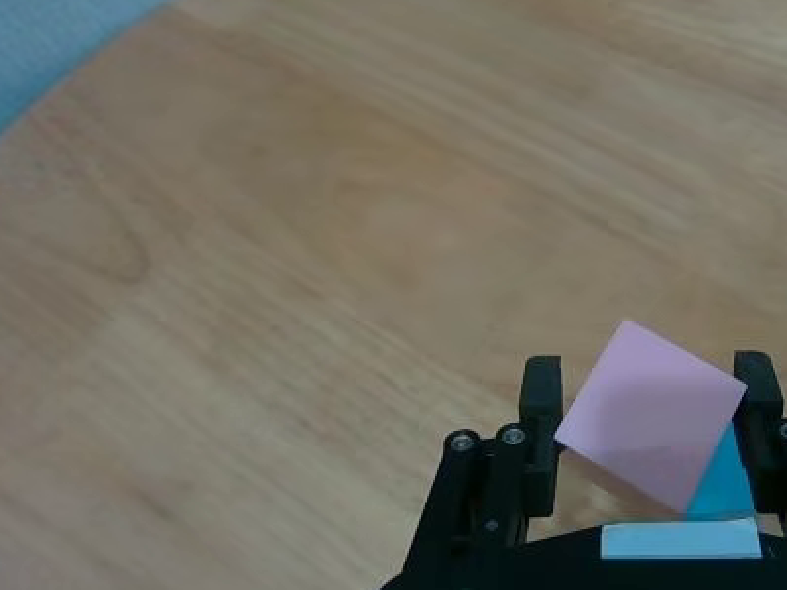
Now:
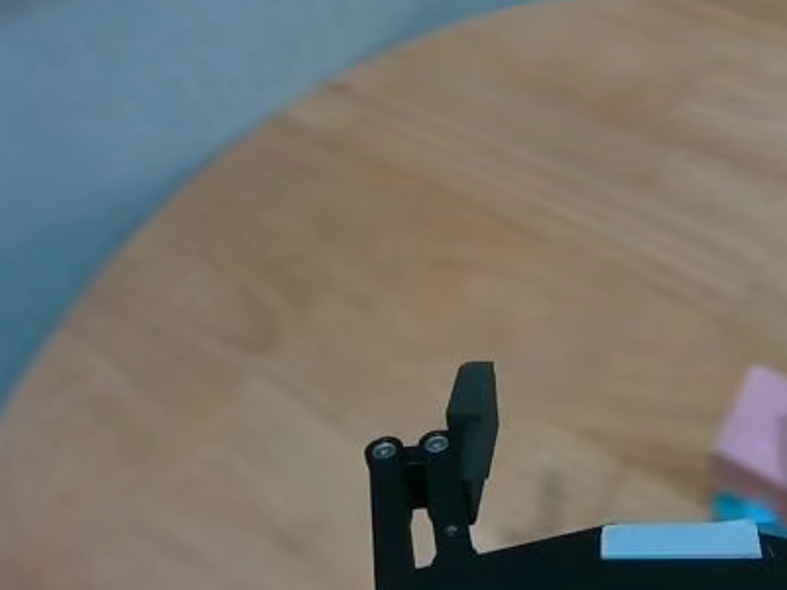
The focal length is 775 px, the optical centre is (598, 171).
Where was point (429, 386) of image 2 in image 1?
[323, 326]
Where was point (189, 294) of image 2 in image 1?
[52, 216]
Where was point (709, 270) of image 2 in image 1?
[648, 198]
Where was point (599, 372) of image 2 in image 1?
[514, 314]
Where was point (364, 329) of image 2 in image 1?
[251, 260]
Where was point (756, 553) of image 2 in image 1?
on the gripper
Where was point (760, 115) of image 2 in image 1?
[719, 16]
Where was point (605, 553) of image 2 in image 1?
on the gripper
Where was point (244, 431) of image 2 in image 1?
[108, 377]
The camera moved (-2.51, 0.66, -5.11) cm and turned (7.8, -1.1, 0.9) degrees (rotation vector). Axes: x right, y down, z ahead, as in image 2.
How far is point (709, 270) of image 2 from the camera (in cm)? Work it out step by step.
Same point in image 1: (648, 198)
Lens distortion: small
Without the rotation = (648, 198) rotated by (-7.8, 1.1, -0.9) degrees = (665, 304)
Shift in x = 665 - 709 = -44 px
Pixels from centre = 665 - 598 = 67 px
Depth = (focal length × move right - pixels from centre × move ahead) / shift = (775 × (-2.51) - 67 × (-5.11)) / (-44) = (-1945.25 - (-342.37)) / (-44) = -1602.88 / (-44) = 36.4 cm
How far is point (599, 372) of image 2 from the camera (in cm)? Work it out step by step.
Same point in image 1: (514, 314)
Lens distortion: small
Without the rotation = (514, 314) rotated by (-7.8, 1.1, -0.9) degrees = (530, 427)
Shift in x = 530 - 599 = -69 px
Pixels from centre = 530 - 598 = -68 px
Depth = (focal length × move right - pixels from centre × move ahead) / shift = (775 × (-2.51) - (-68) × (-5.11)) / (-69) = (-1945.25 - 347.48) / (-69) = -2292.73 / (-69) = 33.2 cm
